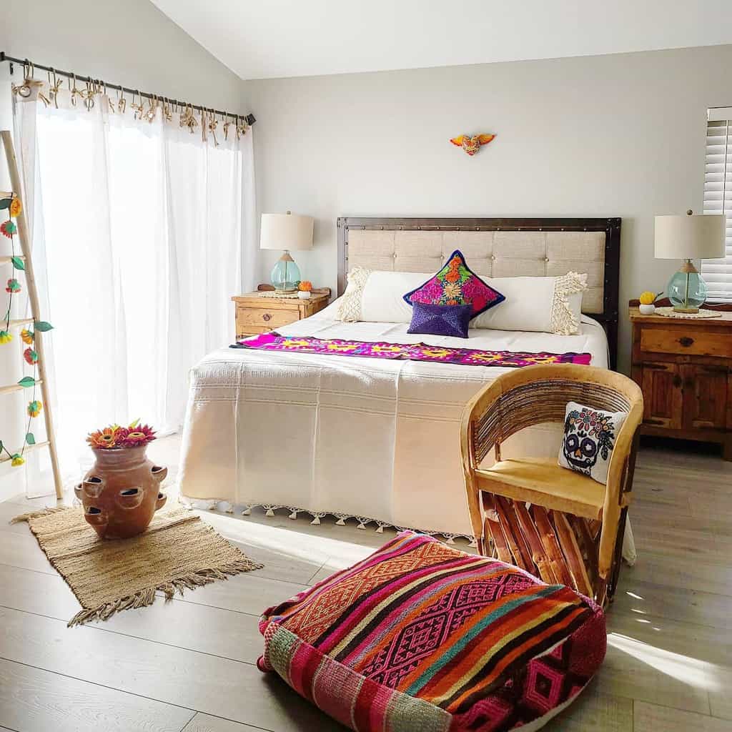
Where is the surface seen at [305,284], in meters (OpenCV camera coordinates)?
(-0.42, -0.57, 5.31)

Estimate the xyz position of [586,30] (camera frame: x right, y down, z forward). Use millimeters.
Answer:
(1253, -1907, 4332)

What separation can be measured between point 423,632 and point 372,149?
382 centimetres

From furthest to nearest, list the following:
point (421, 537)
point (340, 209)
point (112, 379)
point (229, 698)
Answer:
point (340, 209)
point (112, 379)
point (421, 537)
point (229, 698)

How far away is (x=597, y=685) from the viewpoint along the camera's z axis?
2135mm

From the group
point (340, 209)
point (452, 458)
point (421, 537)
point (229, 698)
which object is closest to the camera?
point (229, 698)

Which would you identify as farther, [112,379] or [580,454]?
[112,379]

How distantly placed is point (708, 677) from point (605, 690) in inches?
12.2

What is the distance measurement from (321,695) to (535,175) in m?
3.68

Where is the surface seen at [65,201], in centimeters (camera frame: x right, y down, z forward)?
(-150, -82, 381)

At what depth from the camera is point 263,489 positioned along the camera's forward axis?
3367mm

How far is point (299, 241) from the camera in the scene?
203 inches

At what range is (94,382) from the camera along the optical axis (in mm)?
4043

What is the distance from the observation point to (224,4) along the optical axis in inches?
174

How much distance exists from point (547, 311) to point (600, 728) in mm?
2616

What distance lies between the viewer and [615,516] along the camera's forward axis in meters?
2.38

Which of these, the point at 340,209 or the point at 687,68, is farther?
the point at 340,209

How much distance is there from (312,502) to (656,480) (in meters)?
1.75

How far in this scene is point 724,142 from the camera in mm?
4422

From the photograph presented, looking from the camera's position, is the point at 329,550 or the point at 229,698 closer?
the point at 229,698

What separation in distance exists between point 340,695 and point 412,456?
128cm

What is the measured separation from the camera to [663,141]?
4496mm

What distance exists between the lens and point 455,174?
4.98 meters
